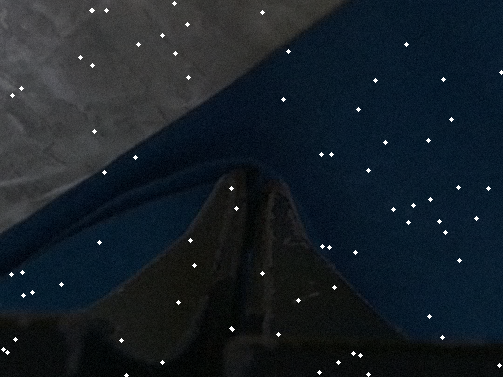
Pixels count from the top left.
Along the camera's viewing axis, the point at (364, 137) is 20.0 centimetres out.
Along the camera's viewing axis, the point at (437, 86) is 19.7 centimetres out.
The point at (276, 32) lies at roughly 18.4 centimetres from the camera.
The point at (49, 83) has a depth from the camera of 18.1 centimetres.
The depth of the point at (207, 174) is 19.6 centimetres.
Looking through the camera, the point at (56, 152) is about 18.9 centimetres away.
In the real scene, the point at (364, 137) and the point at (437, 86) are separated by 2.4 centimetres, point to point.
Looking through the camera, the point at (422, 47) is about 19.1 centimetres away.
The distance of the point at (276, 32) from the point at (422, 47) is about 4.0 centimetres.
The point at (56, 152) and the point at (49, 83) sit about 1.8 centimetres from each other.
